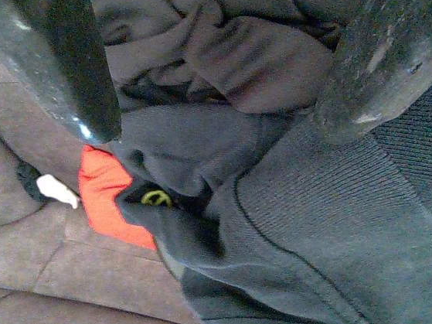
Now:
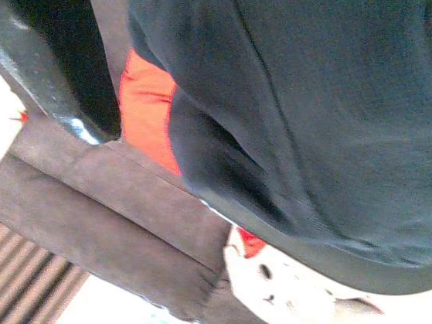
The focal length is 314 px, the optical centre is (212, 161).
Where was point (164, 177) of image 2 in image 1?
[143, 255]
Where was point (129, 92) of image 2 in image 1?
[89, 190]
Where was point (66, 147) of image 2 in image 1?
[30, 255]
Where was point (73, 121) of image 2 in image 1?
on the gripper
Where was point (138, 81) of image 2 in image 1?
[97, 178]
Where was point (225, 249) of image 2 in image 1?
hidden
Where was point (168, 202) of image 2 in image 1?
[154, 279]
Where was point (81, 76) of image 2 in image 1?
on the gripper
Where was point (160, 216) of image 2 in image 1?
[149, 296]
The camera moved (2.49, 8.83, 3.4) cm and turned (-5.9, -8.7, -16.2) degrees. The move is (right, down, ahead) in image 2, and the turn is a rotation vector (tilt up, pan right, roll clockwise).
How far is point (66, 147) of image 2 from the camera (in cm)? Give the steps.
In image 1: (30, 255)
Lens distortion: small
Corrected for the turn = (30, 255) rotated by (5.9, 8.7, 16.2) degrees = (78, 173)
Disparity in y = 173 - 147 = 26 px
Pixels from centre = 173 - 161 = 12 px
Depth = (focal length * move down - pixels from centre * move ahead) / disparity = (314 * 8.83 - 12 * 3.4) / 26 = (2772.62 - 40.8) / 26 = 2731.82 / 26 = 105.1 cm
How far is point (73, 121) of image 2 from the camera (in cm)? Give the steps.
In image 1: it moves with the camera, so can't triangulate
Estimated depth ≈ 7.6 cm
